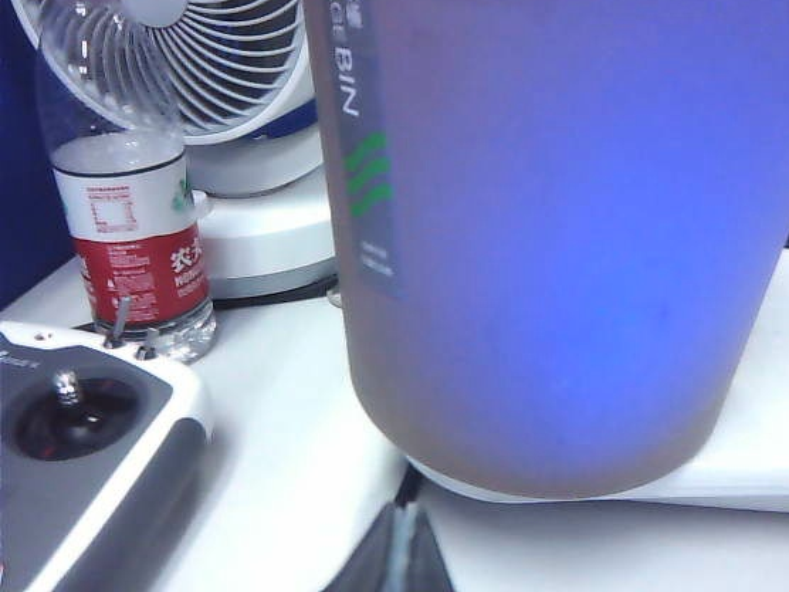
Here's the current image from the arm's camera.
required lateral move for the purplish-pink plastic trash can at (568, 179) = Right.
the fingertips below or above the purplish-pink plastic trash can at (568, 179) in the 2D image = Below.
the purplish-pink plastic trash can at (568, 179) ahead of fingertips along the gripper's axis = 9 cm.
